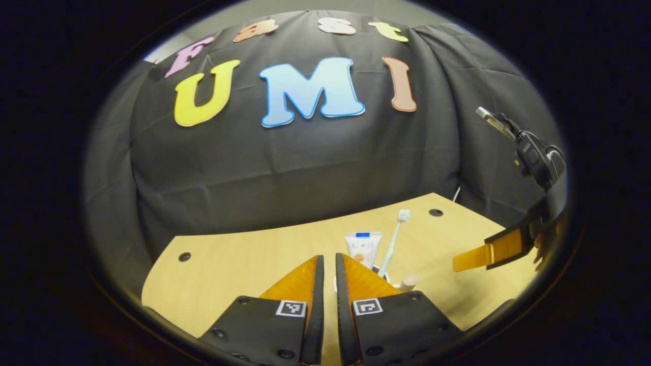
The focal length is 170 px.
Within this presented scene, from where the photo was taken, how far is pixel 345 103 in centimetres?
54.7

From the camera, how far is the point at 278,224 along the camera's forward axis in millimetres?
625

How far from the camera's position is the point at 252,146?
0.536 meters

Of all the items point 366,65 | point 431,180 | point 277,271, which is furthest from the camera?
point 431,180

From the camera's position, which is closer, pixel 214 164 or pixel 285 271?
pixel 285 271

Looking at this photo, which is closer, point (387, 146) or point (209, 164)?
point (209, 164)

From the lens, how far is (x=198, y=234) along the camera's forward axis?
55.0cm

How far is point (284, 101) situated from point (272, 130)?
0.457 feet

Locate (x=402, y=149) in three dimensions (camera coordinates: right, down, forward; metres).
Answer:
(0.337, -0.177, 0.632)

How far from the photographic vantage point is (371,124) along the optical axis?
0.582 metres

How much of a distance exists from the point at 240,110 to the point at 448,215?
0.900 metres

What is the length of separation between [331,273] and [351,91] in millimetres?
694

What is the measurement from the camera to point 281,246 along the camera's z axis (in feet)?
1.368

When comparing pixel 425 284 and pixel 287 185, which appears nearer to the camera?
pixel 425 284

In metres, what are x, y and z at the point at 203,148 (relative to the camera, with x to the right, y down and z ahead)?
(-0.480, -0.162, 0.487)

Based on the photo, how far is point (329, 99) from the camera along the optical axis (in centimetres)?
53.6

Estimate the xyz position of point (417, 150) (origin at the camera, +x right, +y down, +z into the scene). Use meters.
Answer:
(0.420, -0.180, 0.637)

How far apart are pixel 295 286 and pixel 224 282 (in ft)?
1.168

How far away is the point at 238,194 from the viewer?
56.6cm

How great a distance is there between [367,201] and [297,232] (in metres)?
0.334

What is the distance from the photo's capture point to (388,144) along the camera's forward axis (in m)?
0.615

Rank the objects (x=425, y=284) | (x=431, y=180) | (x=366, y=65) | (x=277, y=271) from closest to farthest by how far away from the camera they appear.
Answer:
(x=425, y=284) < (x=277, y=271) < (x=366, y=65) < (x=431, y=180)

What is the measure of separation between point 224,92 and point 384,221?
812mm
